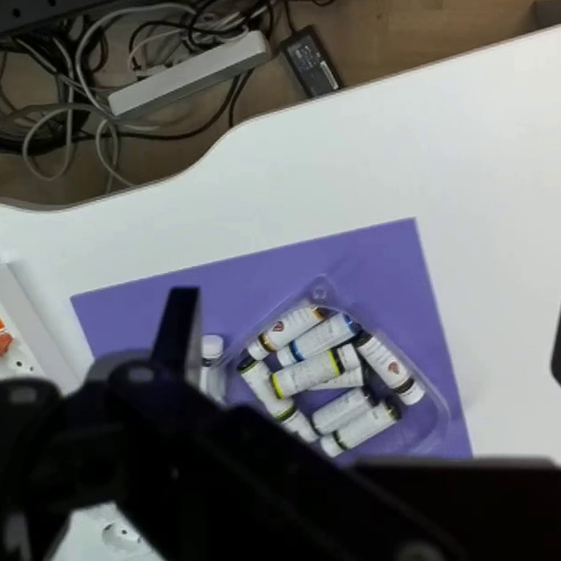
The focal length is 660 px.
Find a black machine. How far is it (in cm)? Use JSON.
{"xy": [224, 490], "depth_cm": 8.8}
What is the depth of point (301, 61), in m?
1.21
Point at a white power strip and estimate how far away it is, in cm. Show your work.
Pixel: (240, 55)
Edges: (112, 111), (267, 43)
Apparent size = sqrt((267 - 112)**2 + (111 - 43)**2) = 169 px
True size ~ 32.0 cm
Depth = focal length * true size / apparent size = 660 * 32.0 / 169 = 125.0 cm
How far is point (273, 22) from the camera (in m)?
1.22
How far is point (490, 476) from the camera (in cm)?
9.4
